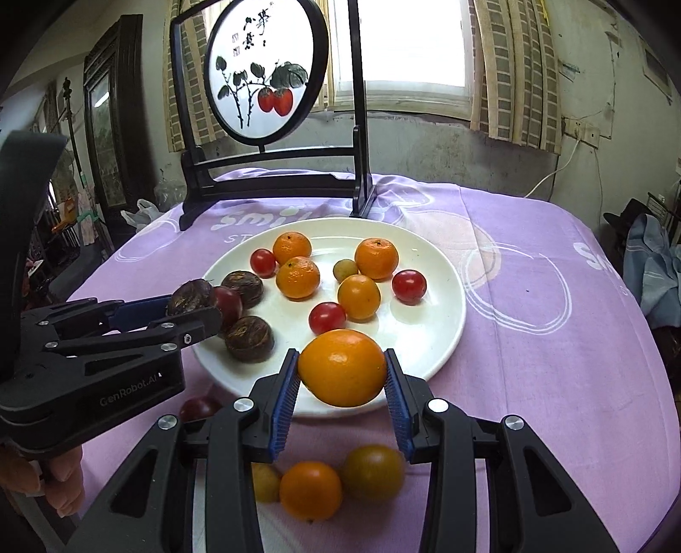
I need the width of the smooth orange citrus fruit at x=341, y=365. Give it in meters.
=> 0.034
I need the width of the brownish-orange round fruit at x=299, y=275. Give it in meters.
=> 0.042
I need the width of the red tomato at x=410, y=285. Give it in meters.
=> 0.031
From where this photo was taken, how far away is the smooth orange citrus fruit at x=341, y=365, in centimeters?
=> 9.8
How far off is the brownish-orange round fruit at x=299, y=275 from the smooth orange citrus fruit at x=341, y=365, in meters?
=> 0.156
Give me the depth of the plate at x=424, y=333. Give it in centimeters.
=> 21.3
